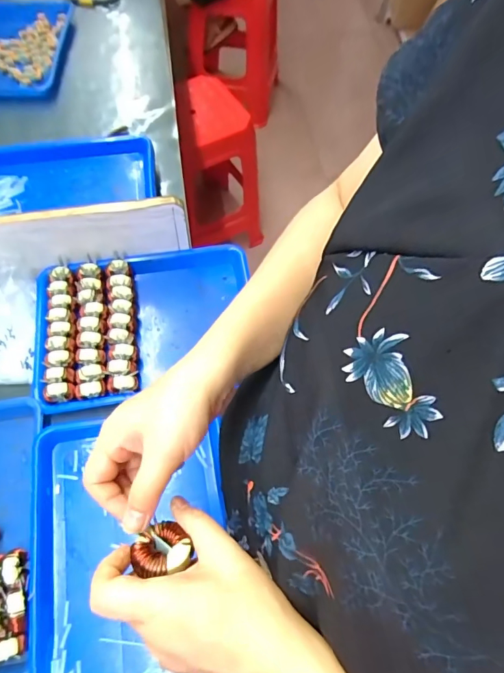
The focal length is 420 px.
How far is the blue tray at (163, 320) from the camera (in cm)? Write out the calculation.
Edges: (36, 307), (249, 276)
True size ≈ 32.9 cm
Apparent size = √((249 − 36)² + (307 − 276)²) = 215 px
Depth = focal length × true size / apparent size = 420 × 32.9 / 215 = 64.3 cm
